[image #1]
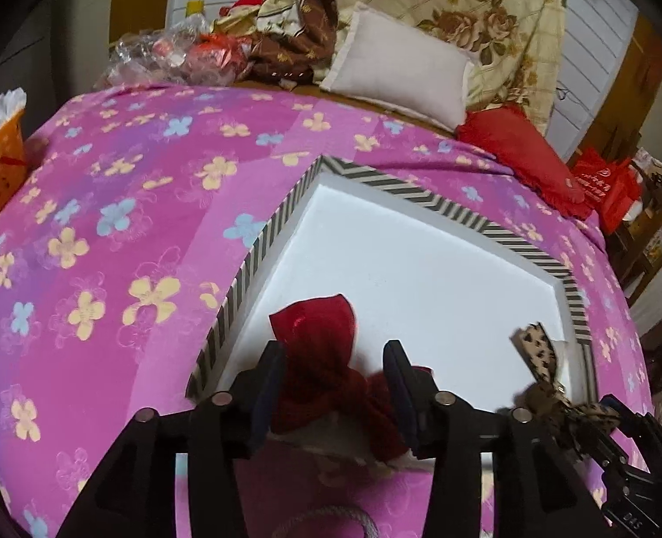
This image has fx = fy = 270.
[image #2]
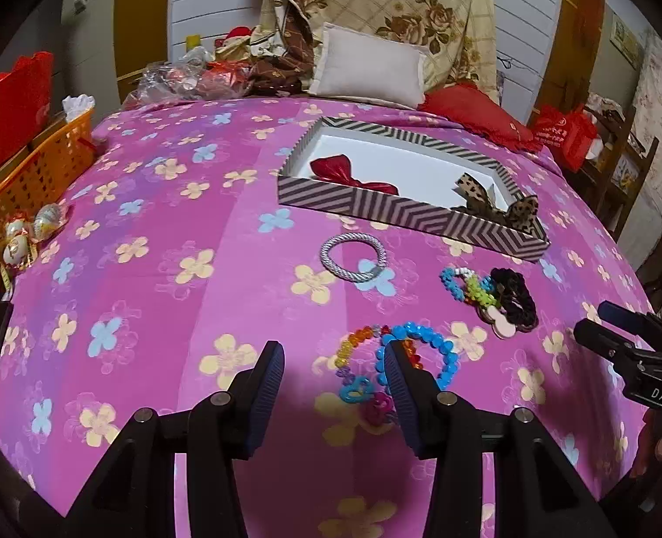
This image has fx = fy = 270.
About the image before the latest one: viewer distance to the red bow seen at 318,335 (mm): 139
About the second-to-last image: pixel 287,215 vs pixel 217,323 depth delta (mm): 71
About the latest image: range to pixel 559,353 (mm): 187
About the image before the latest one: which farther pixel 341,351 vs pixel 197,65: pixel 197,65
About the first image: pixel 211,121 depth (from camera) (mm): 318
